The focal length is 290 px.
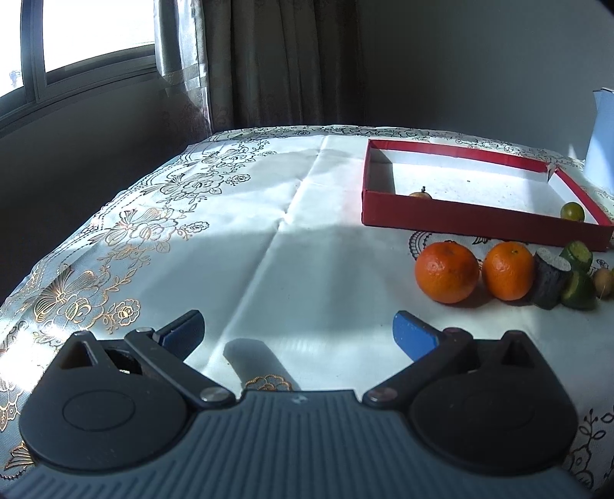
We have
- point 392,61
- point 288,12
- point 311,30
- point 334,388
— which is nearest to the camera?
point 334,388

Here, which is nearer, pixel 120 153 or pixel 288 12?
pixel 120 153

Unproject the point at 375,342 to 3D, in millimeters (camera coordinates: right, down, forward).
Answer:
(44, 57, 154)

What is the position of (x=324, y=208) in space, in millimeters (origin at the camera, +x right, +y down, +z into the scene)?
(25, -36, 289)

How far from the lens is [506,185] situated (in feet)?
1.030

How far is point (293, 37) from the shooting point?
73.8cm

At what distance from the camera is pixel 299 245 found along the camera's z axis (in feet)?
0.785

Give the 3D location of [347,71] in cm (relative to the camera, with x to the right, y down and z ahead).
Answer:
(21.7, -77.4, 110.7)

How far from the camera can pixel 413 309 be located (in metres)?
0.172

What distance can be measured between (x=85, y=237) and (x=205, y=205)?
0.167m

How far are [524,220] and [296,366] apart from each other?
0.777 feet

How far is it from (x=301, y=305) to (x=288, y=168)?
0.822 feet

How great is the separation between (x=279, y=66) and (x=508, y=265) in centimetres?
83.9

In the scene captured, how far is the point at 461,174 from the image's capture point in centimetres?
34.3

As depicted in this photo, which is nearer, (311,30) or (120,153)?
(120,153)

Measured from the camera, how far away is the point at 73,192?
21.49 inches

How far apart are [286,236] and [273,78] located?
2.288 ft

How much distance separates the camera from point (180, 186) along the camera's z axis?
369 mm

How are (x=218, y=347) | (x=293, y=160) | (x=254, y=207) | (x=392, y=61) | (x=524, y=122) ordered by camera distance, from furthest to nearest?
(x=392, y=61) > (x=524, y=122) > (x=293, y=160) > (x=254, y=207) > (x=218, y=347)

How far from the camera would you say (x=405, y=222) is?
244 mm

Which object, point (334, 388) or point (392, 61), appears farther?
point (392, 61)

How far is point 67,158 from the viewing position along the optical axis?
0.511m

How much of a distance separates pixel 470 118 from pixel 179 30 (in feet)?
3.757
